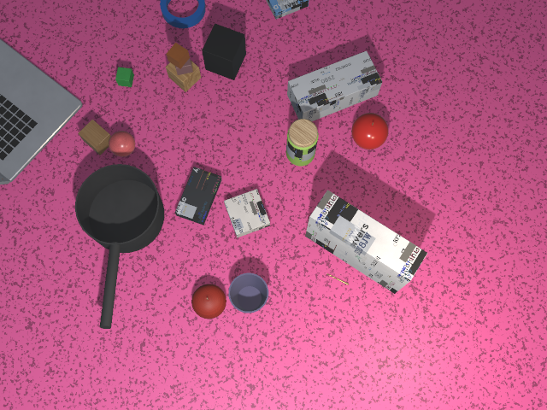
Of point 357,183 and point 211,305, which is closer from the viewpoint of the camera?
point 211,305

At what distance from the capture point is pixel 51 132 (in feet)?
5.02

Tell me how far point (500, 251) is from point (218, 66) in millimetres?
735

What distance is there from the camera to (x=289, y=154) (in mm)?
1486

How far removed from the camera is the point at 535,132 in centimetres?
155.2

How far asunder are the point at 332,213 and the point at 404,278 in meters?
0.18

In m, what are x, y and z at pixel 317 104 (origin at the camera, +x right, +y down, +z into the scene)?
(0.095, -0.216, 1.488)

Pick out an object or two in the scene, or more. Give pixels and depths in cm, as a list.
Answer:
- cup (248, 293): 144.6 cm
- pot (119, 218): 148.8 cm

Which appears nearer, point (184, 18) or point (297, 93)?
point (297, 93)

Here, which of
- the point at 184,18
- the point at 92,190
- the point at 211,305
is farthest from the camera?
the point at 184,18

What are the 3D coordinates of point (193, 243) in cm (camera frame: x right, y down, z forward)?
(-17.1, 8.3, 147.8)

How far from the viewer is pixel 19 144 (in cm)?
152.3

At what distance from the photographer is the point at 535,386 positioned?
1.40m

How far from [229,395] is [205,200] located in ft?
1.34

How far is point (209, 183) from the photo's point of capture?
1.49m

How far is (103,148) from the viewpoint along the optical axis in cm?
151.9

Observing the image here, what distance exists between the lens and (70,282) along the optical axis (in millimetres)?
1454

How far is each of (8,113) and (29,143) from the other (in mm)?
89
